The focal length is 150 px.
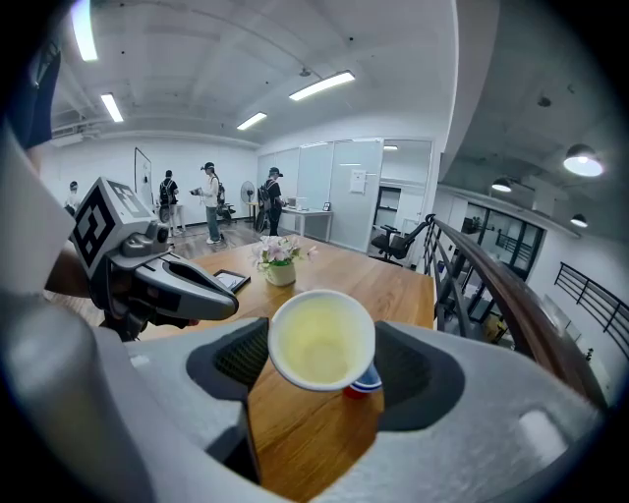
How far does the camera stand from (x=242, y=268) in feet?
2.05

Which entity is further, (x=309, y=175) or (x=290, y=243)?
(x=309, y=175)

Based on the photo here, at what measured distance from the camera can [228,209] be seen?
4.43 metres

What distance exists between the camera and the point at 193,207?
145.11 inches

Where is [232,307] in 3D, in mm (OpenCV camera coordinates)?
(-89, 61, 135)

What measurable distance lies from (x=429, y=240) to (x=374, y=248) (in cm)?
118.9

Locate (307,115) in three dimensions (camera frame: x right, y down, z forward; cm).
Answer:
(-28.5, -342.3, 308.1)

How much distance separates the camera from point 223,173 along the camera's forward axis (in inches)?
162.57

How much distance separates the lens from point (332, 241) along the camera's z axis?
11.872 ft

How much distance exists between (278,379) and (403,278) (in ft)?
2.09

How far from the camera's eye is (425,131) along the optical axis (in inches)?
74.43

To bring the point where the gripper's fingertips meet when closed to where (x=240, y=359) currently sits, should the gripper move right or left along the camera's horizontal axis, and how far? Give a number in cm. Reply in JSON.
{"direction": "left", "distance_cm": 3.1}

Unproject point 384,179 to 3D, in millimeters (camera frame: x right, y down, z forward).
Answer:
(2062, -2123, 4140)

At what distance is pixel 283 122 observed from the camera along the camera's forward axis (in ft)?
11.63

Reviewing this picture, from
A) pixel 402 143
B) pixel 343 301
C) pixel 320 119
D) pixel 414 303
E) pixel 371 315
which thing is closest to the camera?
pixel 343 301

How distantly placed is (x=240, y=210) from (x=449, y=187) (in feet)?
24.02

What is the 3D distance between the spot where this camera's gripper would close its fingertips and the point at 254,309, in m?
0.38

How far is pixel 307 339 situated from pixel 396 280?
0.64m

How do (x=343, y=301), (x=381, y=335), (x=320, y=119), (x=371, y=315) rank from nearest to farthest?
(x=381, y=335)
(x=343, y=301)
(x=371, y=315)
(x=320, y=119)

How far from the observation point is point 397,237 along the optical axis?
214.6 cm

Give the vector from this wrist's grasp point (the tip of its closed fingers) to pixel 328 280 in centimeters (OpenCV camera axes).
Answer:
(5.0, 8.1, 49.1)

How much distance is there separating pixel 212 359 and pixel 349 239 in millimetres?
3401

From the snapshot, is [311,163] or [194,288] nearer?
[194,288]

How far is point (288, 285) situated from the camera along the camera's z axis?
1.782ft

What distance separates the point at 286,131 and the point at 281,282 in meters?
4.86

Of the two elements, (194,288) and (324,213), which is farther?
(324,213)

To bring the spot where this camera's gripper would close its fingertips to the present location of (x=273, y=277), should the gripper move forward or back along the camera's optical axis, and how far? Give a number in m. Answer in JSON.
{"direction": "forward", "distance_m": 0.417}
